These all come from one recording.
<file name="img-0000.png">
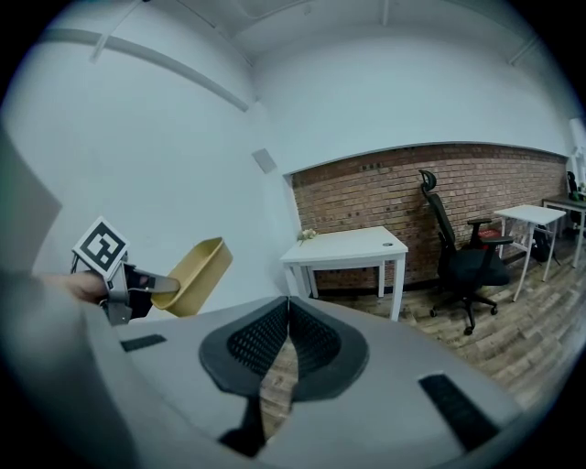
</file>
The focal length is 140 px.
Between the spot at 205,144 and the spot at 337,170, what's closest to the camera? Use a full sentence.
Of the spot at 205,144 and the spot at 337,170, the shallower in depth is the spot at 205,144.
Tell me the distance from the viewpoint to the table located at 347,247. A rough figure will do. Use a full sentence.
The scene depth at the table located at 347,247 is 897 millimeters.
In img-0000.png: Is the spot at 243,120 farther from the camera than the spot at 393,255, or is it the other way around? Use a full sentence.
Between the spot at 243,120 and the spot at 393,255, the object deeper in the scene is the spot at 243,120.
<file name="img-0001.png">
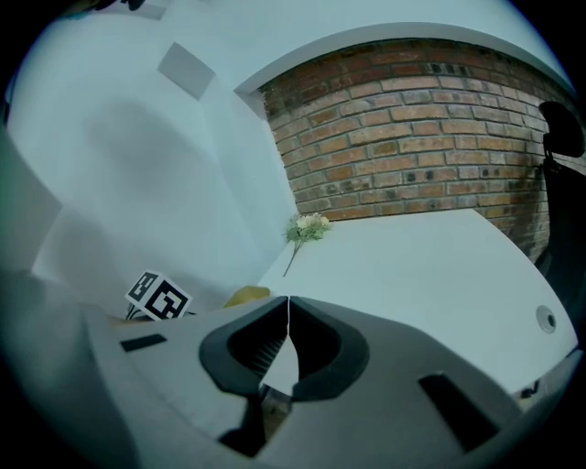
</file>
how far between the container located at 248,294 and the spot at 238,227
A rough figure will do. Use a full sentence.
The distance of the container located at 248,294 from the spot at 238,227 is about 329 millimeters.
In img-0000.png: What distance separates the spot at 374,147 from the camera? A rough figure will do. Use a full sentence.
From the look of it, the spot at 374,147 is 955 millimeters from the camera.
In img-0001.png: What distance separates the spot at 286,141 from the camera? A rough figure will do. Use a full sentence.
The spot at 286,141 appears at a camera distance of 544 millimeters.
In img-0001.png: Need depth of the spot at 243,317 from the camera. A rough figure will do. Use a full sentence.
From the lens, the spot at 243,317 is about 72 millimeters away.
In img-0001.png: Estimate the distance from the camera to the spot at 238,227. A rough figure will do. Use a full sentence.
From where the picture was taken, the spot at 238,227 is about 576 millimeters away.
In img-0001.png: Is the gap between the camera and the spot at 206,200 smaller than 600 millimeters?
yes
